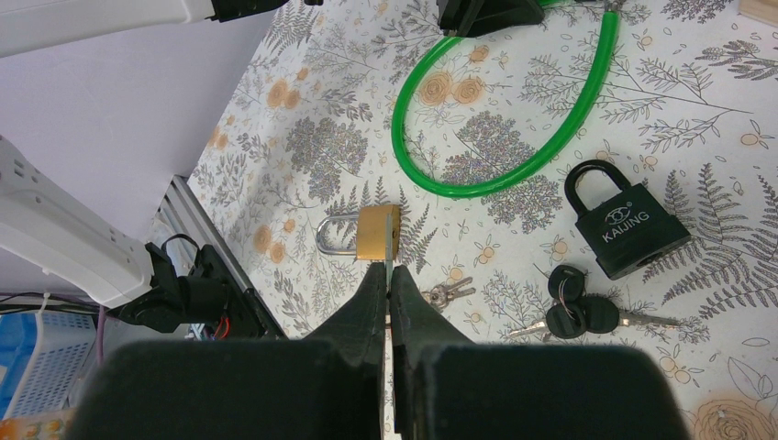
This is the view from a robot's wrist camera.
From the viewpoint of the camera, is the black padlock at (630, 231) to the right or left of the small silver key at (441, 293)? right
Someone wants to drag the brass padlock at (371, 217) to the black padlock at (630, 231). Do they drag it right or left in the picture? right
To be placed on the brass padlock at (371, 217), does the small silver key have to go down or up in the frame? up
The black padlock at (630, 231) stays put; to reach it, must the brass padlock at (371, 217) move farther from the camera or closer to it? closer
